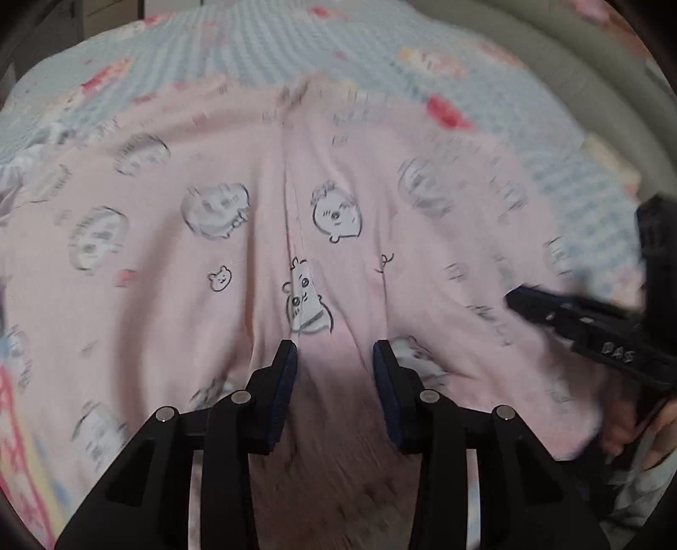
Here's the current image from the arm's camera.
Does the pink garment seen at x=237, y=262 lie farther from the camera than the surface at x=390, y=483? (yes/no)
yes
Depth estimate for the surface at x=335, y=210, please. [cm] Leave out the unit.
14.7
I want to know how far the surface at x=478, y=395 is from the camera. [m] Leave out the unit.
0.112
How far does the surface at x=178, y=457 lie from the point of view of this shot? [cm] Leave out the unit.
5.3
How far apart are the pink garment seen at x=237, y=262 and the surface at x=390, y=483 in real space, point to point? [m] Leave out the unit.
0.129
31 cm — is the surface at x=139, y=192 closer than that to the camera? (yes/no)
yes
